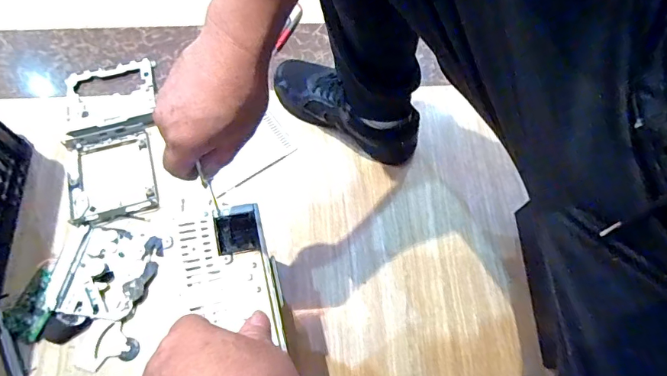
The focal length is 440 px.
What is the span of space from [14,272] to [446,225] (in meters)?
0.64

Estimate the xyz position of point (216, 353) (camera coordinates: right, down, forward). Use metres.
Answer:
(-0.050, 0.071, 0.188)

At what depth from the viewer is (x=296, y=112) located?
29.06 inches

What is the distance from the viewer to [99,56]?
78.6 centimetres

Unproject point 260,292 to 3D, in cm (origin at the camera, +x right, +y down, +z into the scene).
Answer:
(-7.4, 10.6, 44.6)

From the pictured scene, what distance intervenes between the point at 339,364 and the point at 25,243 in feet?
1.63

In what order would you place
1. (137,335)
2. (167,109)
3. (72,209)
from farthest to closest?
(72,209) > (137,335) > (167,109)

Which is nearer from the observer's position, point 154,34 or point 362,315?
point 362,315

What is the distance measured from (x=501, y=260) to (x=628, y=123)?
1.331ft

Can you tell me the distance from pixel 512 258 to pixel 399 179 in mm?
209

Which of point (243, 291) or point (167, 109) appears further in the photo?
point (243, 291)

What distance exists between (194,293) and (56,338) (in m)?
0.31

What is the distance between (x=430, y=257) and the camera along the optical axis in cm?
66.1

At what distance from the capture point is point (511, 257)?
2.172 ft

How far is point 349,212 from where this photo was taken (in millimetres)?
686

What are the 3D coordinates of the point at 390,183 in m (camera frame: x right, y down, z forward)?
(0.092, -0.008, 0.706)

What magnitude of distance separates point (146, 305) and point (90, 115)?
32.5 centimetres

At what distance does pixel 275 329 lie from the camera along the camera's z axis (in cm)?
43.0

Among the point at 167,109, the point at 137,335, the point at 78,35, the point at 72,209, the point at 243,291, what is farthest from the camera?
the point at 78,35

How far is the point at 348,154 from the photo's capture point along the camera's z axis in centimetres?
72.5

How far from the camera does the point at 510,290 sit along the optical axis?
643 mm

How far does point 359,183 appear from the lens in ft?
2.31
